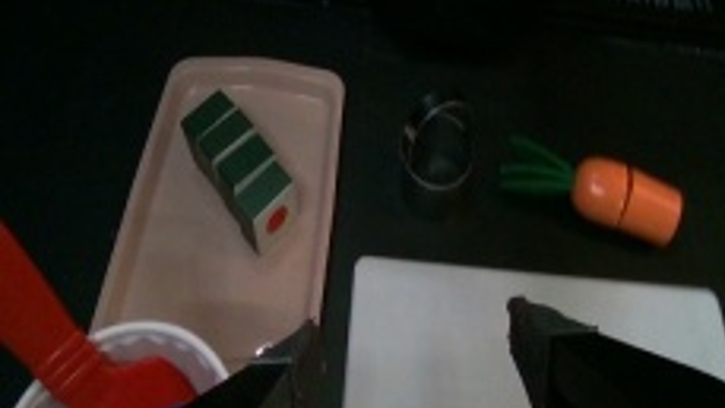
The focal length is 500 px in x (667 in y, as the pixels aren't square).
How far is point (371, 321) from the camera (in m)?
0.34
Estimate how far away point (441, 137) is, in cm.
37.4
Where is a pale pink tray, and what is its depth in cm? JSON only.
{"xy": [178, 257], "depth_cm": 35.2}
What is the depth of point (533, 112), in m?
0.43
